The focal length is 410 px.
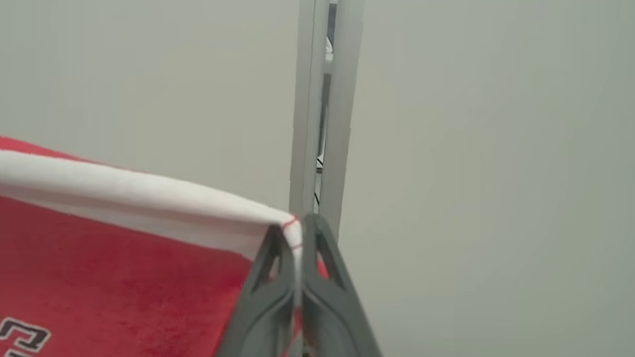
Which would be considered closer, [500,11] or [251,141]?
[500,11]

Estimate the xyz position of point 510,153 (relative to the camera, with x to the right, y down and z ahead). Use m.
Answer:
(0.246, -0.032, 0.536)

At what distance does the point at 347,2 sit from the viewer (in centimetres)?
51.1

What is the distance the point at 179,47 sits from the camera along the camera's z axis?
0.549 meters

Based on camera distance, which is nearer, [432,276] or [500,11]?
[500,11]

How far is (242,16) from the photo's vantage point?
1.739ft

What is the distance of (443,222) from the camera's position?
0.571m

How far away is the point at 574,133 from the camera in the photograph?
0.521 m

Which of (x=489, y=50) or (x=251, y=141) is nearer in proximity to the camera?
(x=489, y=50)

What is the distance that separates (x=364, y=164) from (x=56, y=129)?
18.21 inches

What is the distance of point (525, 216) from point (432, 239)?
123 millimetres

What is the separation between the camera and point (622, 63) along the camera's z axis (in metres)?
0.494

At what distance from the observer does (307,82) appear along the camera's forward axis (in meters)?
0.545

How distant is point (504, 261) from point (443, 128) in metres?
0.205

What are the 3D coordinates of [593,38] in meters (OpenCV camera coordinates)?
(0.319, -0.162, 0.490)

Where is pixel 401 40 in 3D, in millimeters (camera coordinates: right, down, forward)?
(103, -171, 518)

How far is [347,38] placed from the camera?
524 mm

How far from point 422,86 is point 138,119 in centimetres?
39.5

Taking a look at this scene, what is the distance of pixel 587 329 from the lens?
0.577 m

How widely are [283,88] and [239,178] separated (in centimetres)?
14.3

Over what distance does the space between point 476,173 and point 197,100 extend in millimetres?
390
